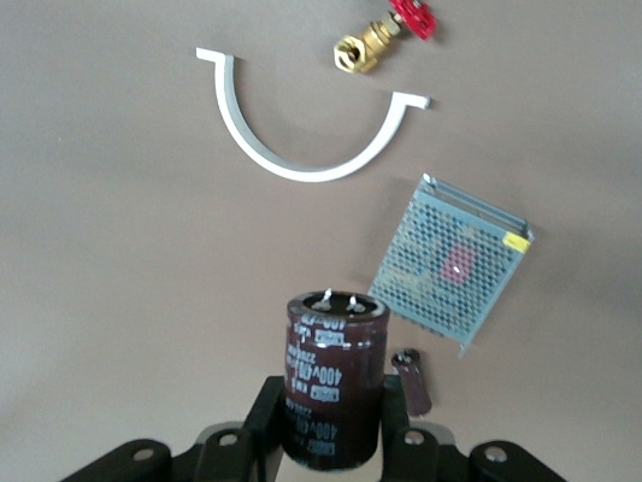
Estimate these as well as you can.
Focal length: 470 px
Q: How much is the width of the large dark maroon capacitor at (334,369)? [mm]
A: 28 mm
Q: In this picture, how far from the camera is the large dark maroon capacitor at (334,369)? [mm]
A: 126 mm
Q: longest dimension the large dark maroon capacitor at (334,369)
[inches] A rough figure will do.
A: 2 in
